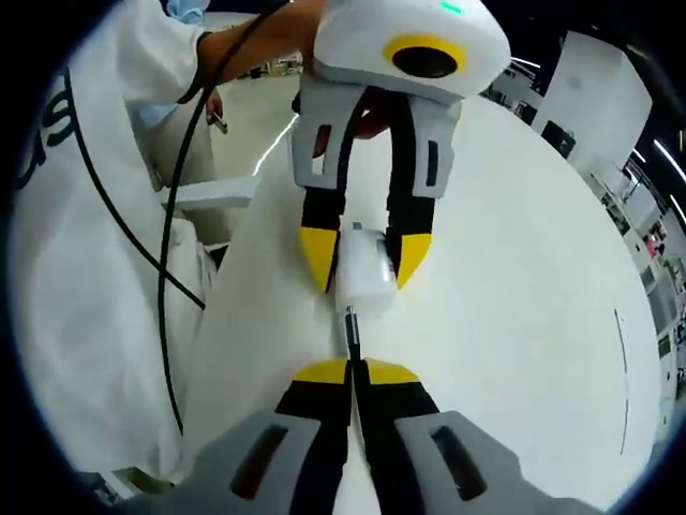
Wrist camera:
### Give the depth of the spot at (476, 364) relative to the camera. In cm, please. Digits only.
14.0

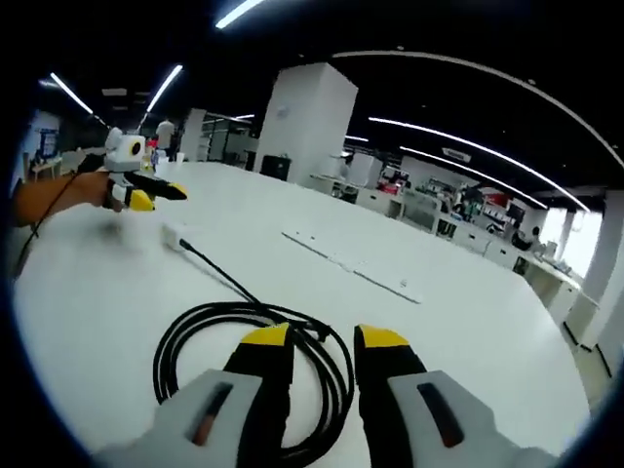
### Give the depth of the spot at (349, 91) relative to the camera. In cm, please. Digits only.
304.9

